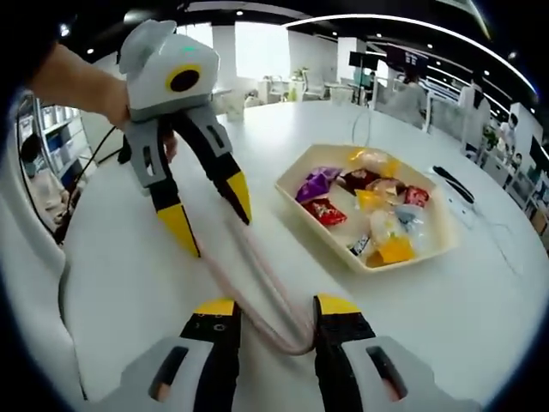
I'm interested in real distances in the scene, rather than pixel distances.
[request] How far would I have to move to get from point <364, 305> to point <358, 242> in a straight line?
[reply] Around 0.051 m.
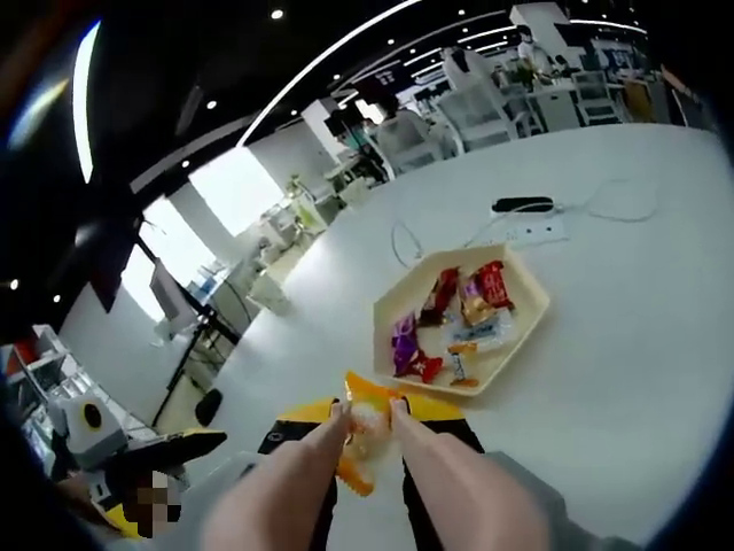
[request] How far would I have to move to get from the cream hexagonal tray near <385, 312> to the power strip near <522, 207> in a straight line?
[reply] Around 0.287 m.
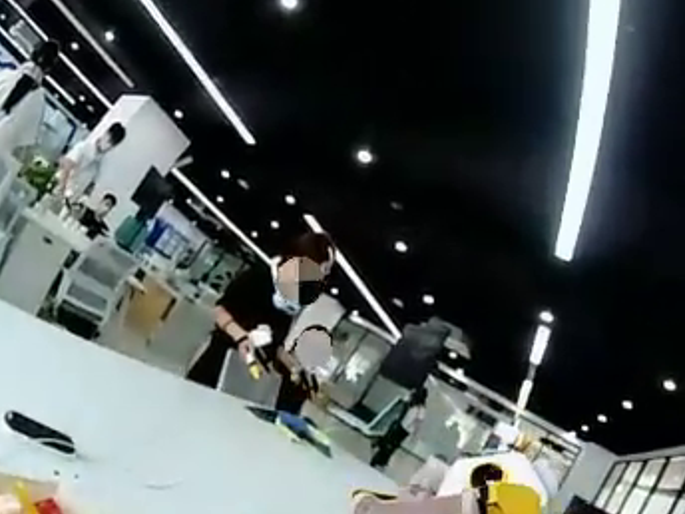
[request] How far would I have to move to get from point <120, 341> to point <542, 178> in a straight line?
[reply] Around 4.152 m.
